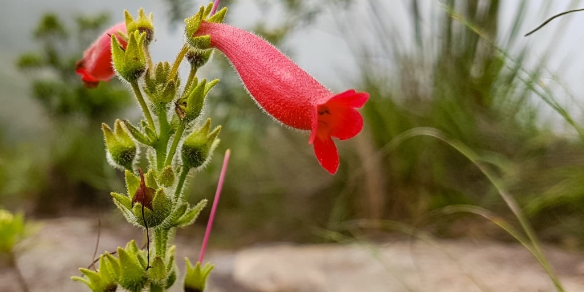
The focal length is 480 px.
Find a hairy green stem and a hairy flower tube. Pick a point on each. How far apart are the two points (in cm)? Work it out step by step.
Hairy green stem: at (143, 105), depth ≈ 8.4 cm
Hairy flower tube: at (286, 89), depth ≈ 8.0 cm
Gap in the image plane ≈ 2.5 cm
Depth gap = 8.4 − 8.0 = 0.4 cm
Total distance = √(gap in the image plane² + depth gap²) = √(2.5² + 0.4²) = 2.5 cm
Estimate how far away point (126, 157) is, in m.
0.09
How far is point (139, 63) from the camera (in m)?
0.08
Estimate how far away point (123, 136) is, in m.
0.09
